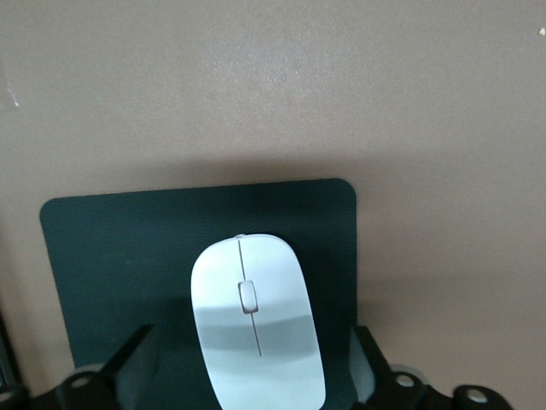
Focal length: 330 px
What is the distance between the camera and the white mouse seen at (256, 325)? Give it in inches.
6.4
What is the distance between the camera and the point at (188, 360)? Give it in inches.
7.6
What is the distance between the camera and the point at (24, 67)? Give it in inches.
6.1
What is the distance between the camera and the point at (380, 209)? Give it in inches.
6.9
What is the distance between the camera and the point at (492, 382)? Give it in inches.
7.9
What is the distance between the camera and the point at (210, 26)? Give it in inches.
6.0
